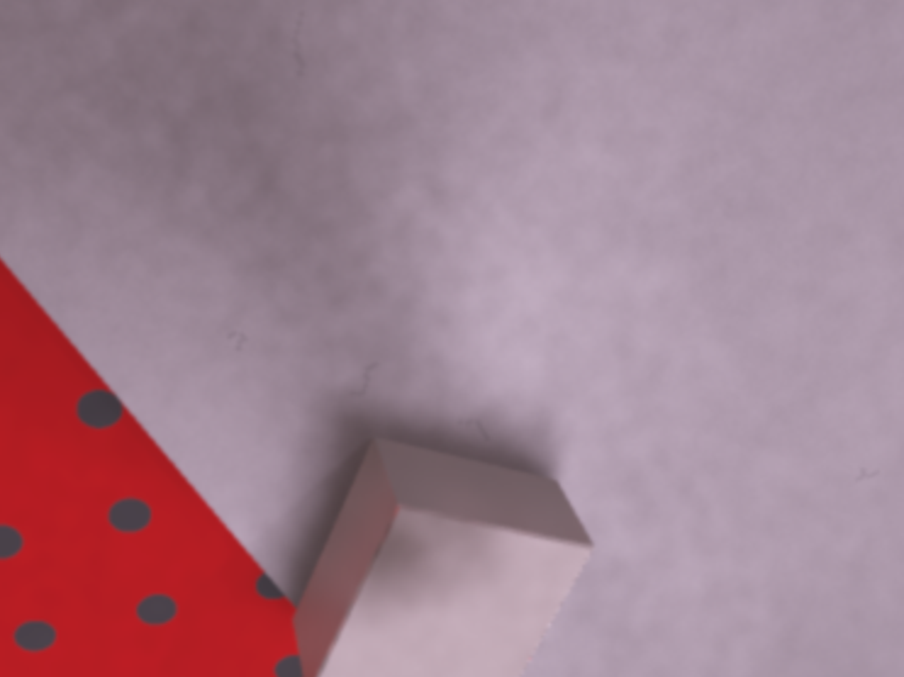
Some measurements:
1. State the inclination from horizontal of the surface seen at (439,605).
0°.
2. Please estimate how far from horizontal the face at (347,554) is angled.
90°.
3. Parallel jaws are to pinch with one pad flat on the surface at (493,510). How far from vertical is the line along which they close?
90°.
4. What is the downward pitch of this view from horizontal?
58°.
